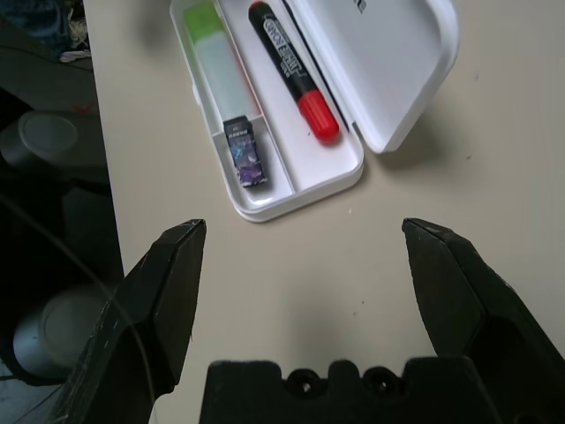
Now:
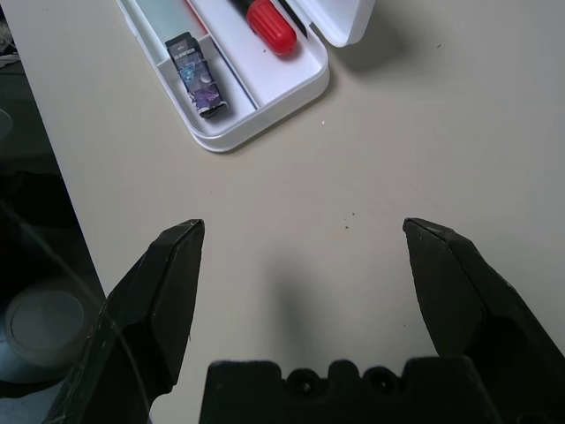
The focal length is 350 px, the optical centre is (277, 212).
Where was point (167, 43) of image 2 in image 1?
[225, 122]
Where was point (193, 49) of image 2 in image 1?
[246, 131]
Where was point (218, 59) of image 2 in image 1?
[266, 135]
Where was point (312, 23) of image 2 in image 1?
[354, 122]
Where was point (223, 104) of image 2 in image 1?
[264, 181]
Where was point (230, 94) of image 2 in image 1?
[271, 169]
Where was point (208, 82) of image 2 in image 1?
[254, 161]
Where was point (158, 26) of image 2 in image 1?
[220, 101]
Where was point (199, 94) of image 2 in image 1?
[244, 170]
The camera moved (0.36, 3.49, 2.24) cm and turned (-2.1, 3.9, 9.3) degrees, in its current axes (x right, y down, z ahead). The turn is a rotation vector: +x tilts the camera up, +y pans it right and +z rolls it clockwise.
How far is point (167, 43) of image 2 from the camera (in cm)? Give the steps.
Same point in image 1: (225, 122)
Lens distortion: small
Corrected for the turn = (225, 122) rotated by (2.1, -3.9, -9.3) degrees = (184, 119)
Parallax in y = 119 - 43 = 76 px
Pixels from centre = 119 - 212 = -93 px
Depth = (focal length * move down - pixels from centre * move ahead) / parallax = (350 * 3.49 - (-93) * 2.24) / 76 = (1221.5 - (-208.32)) / 76 = 1429.82 / 76 = 18.8 cm
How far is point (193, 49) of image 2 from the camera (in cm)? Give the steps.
Same point in image 1: (246, 131)
Lens distortion: small
Corrected for the turn = (246, 131) rotated by (2.1, -3.9, -9.3) degrees = (207, 125)
Parallax in y = 125 - 49 = 76 px
Pixels from centre = 125 - 212 = -87 px
Depth = (focal length * move down - pixels from centre * move ahead) / parallax = (350 * 3.49 - (-87) * 2.24) / 76 = (1221.5 - (-194.88)) / 76 = 1416.38 / 76 = 18.6 cm
